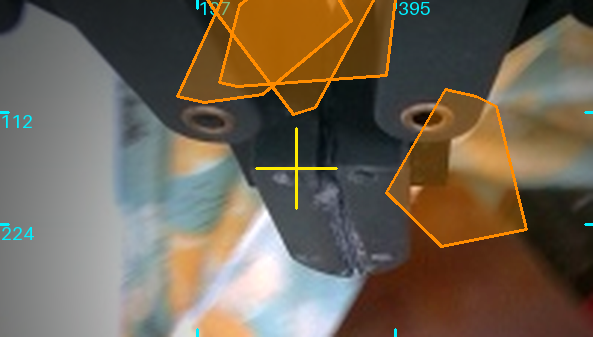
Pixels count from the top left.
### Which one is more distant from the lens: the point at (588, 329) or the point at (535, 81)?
The point at (535, 81).

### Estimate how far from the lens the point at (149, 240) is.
~7.4 inches.

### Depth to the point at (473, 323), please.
~4.5 inches.

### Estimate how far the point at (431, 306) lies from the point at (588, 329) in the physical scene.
~1.3 inches.

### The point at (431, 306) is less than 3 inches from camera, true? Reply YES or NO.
NO.

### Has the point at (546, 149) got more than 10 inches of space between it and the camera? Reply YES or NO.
NO.

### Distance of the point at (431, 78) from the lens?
~2.6 inches.

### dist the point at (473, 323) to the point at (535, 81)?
~3.0 inches.

